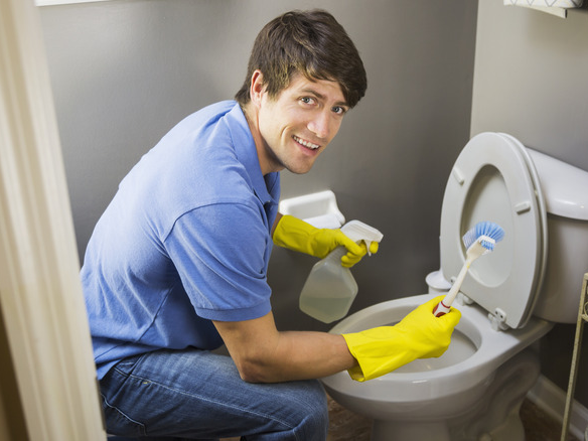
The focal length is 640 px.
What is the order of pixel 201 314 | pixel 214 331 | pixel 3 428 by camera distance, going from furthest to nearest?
1. pixel 214 331
2. pixel 201 314
3. pixel 3 428

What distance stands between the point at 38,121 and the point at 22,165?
0.12ft

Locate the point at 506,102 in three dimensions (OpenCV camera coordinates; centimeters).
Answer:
(58, -32, 171)

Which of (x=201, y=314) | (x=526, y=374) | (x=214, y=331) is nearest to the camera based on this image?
(x=201, y=314)

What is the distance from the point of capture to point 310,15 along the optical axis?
4.03 ft

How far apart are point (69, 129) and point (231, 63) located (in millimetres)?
401

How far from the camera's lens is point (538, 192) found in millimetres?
1335

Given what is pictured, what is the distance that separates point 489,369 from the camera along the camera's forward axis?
1445 millimetres

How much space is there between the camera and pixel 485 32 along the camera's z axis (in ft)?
5.71

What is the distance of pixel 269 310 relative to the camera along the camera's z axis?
1.12 metres

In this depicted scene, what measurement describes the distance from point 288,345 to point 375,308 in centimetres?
55

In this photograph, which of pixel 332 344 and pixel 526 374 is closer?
pixel 332 344

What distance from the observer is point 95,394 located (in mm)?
623

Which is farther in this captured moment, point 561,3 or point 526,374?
point 526,374

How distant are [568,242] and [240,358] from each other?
2.45 ft

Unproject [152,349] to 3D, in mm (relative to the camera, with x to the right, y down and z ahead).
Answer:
(-273, 250, 1245)

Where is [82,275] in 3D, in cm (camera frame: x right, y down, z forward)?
(-42, 11, 129)

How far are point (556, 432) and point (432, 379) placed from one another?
0.63 metres

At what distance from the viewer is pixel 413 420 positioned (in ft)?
4.77

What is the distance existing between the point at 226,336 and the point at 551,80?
3.33ft

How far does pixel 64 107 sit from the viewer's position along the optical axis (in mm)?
1428

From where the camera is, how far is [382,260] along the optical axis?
1.98m

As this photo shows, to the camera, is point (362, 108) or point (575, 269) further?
point (362, 108)
